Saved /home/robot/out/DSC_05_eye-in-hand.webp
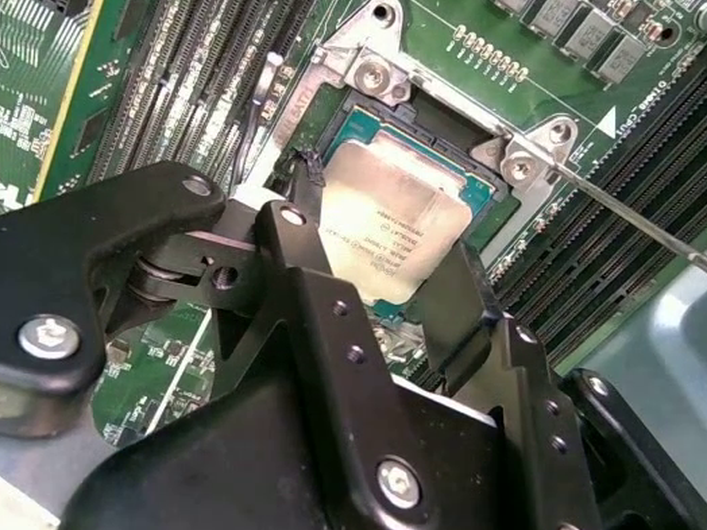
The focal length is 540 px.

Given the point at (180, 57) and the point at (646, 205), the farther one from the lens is the point at (646, 205).
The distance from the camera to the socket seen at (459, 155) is 145 mm.
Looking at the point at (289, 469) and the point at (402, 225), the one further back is the point at (402, 225).
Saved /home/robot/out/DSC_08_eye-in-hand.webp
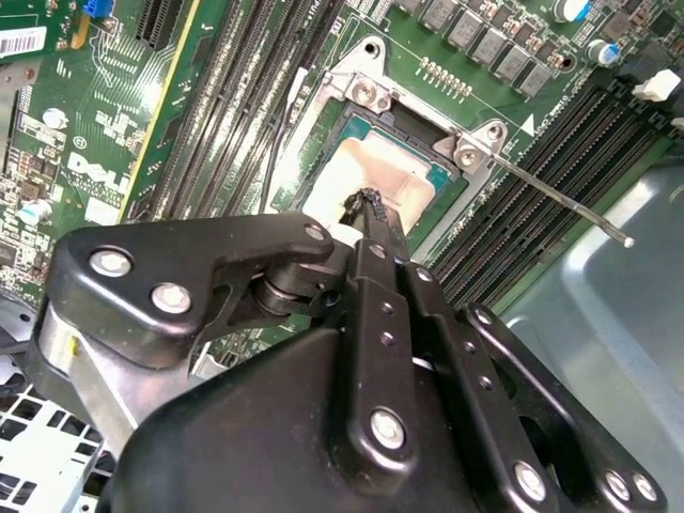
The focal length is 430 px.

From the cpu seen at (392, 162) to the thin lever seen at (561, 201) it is 71 mm.
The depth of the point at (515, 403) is 109 mm.
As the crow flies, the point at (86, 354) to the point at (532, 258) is 176 mm.
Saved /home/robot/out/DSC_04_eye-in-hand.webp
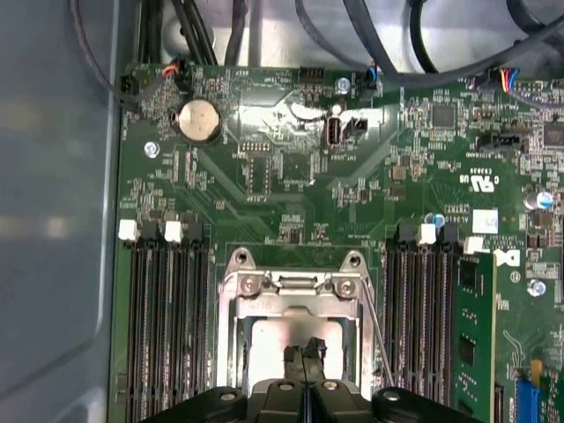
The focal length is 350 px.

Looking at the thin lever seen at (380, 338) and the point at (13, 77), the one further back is the thin lever seen at (380, 338).
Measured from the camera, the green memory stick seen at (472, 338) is 154 mm away.
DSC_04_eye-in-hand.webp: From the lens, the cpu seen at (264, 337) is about 165 mm away.
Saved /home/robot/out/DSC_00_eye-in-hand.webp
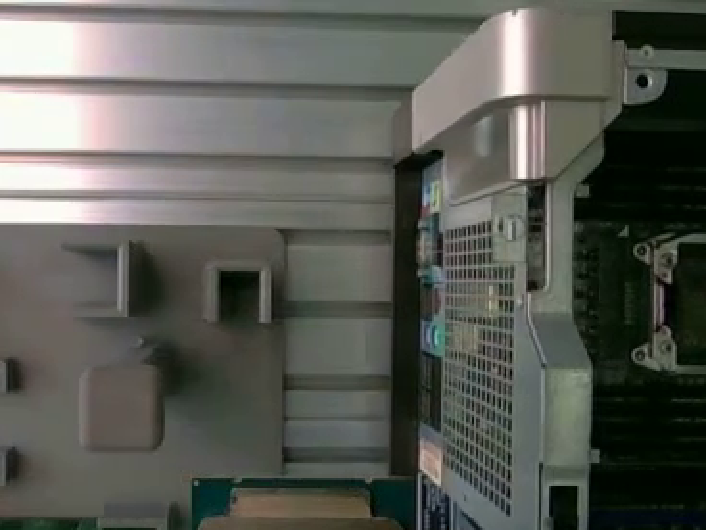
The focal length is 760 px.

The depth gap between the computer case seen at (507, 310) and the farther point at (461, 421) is 51 mm.
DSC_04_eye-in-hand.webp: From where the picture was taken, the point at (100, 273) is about 164 mm away.
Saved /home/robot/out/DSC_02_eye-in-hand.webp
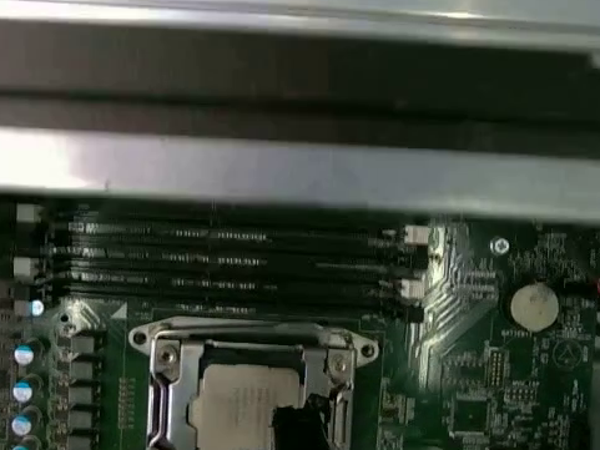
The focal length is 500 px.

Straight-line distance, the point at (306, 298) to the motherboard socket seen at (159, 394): 72 mm.
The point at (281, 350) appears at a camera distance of 200 mm.
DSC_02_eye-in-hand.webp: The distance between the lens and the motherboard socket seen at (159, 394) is 197 mm.
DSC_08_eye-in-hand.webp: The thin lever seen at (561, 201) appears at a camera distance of 170 mm.
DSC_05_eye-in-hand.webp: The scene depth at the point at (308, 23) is 129 mm.
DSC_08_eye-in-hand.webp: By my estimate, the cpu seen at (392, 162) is 163 mm from the camera.
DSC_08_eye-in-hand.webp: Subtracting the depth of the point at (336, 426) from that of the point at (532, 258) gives 123 mm.
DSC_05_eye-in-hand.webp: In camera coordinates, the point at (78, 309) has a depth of 68 mm.
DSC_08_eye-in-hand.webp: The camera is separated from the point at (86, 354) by 68 mm.
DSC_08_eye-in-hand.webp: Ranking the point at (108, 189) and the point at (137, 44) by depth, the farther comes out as the point at (108, 189).
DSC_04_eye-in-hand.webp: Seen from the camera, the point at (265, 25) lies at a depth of 193 mm.
